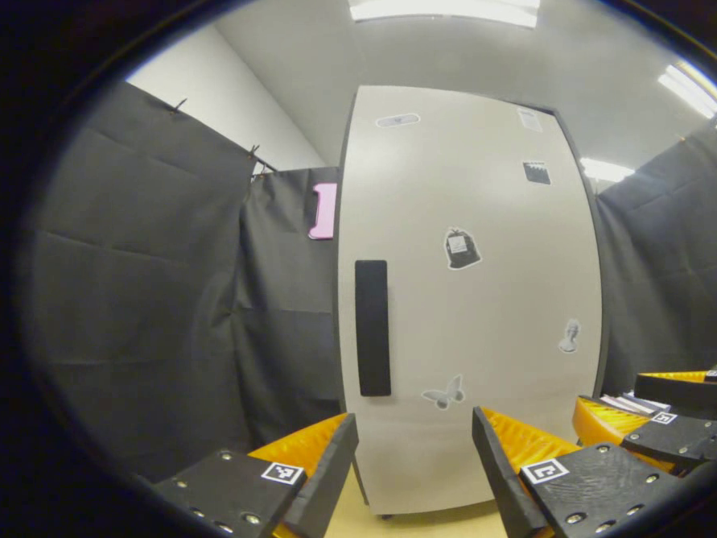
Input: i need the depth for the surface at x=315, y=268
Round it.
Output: around 106 centimetres
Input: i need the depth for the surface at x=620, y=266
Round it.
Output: around 72 centimetres
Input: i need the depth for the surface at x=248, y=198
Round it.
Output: around 118 centimetres
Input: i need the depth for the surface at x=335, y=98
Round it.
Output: around 203 centimetres
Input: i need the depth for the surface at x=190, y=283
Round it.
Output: around 82 centimetres
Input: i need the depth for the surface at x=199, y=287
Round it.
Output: around 86 centimetres
